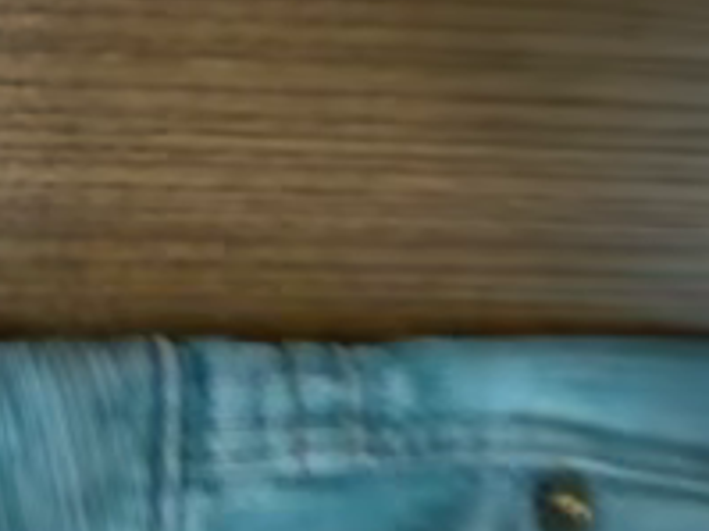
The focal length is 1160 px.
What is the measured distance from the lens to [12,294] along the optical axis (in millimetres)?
159

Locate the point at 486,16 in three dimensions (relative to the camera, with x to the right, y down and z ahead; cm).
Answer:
(1.9, -3.6, 17.1)

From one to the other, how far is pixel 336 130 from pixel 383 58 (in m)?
0.012

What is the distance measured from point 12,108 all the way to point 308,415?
6.0cm

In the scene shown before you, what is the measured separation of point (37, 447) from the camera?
15.9 cm

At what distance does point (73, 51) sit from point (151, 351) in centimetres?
4.4

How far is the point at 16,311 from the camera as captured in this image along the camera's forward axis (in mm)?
159

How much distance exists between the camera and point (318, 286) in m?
0.169

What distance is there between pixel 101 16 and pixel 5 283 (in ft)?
0.131

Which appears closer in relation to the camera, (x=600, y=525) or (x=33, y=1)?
(x=33, y=1)

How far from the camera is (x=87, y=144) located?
159 mm

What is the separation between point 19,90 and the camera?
15.6 centimetres

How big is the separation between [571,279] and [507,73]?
0.105 feet

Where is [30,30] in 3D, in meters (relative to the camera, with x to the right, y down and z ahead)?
(-0.045, -0.033, 0.155)

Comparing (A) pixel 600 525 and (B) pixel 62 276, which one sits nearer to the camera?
(B) pixel 62 276

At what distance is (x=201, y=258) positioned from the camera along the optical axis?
0.540ft

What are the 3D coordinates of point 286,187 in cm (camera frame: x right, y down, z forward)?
(-1.0, -1.1, 16.7)

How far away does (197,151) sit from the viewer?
163mm

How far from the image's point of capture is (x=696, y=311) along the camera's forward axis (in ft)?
0.606

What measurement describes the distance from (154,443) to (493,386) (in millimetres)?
50
